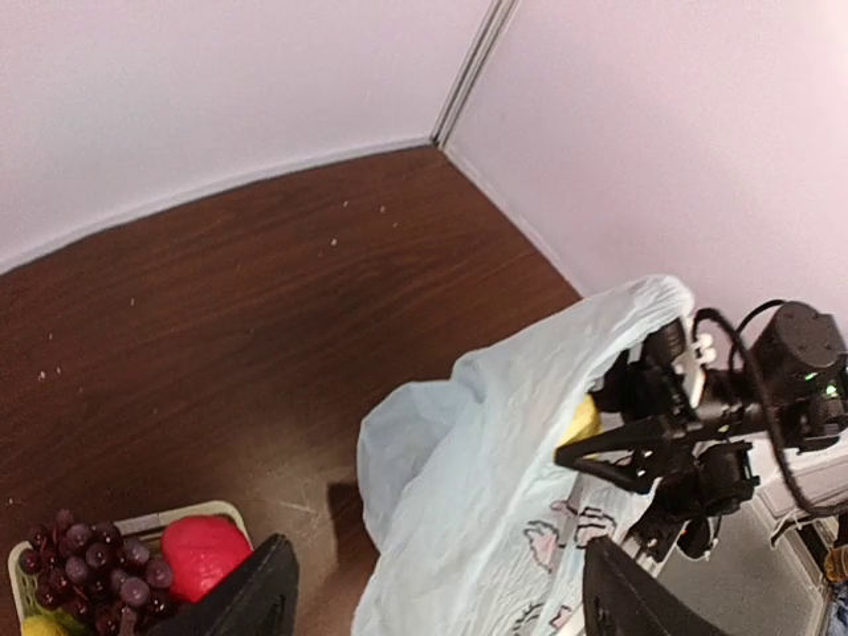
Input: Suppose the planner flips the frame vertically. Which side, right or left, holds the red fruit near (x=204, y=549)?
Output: Left
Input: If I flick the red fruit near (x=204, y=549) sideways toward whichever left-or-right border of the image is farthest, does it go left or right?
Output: Right
